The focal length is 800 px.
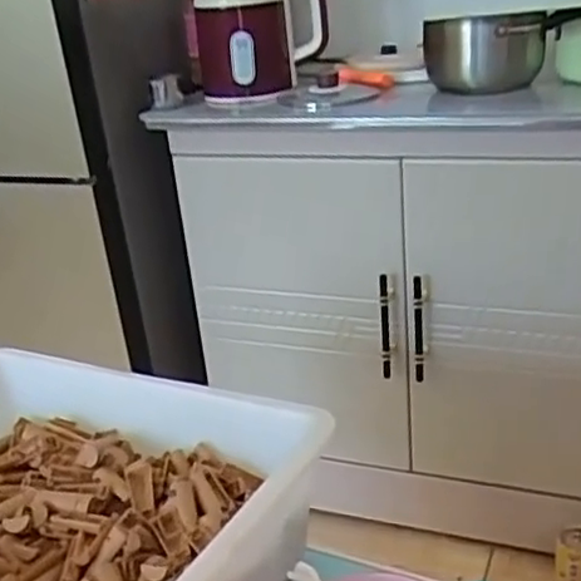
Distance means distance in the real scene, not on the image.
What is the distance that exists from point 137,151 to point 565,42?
61.7 centimetres

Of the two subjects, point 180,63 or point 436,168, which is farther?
point 180,63

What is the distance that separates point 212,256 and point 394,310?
33.7 cm

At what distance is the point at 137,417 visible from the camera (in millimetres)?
721

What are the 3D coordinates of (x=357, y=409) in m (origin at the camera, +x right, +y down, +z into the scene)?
(0.109, 0.195, 1.292)

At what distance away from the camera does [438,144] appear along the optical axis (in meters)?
1.058

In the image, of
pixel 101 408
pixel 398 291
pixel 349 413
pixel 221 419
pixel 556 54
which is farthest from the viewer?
pixel 349 413

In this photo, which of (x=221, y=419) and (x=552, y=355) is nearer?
(x=221, y=419)

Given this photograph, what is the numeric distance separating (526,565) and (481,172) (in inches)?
25.84

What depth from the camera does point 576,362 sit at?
1110 millimetres

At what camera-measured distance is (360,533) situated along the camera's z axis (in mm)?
1427

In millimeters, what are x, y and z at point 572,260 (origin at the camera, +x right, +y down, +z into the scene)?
(384, -41, 1082)

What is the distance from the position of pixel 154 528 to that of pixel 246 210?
73.6cm

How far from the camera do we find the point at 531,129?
3.275 feet

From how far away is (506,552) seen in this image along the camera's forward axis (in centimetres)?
129.6

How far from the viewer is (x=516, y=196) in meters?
1.064

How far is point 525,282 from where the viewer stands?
1113mm

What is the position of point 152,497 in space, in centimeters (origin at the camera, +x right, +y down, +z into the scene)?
(-11.1, 16.7, 63.8)

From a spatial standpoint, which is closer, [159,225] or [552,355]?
[552,355]

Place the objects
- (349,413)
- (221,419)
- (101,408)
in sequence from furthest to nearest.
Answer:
(349,413), (101,408), (221,419)

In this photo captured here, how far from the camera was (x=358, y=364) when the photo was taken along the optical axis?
49.51 inches

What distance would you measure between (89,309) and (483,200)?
65.7cm

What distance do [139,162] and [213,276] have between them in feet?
0.790
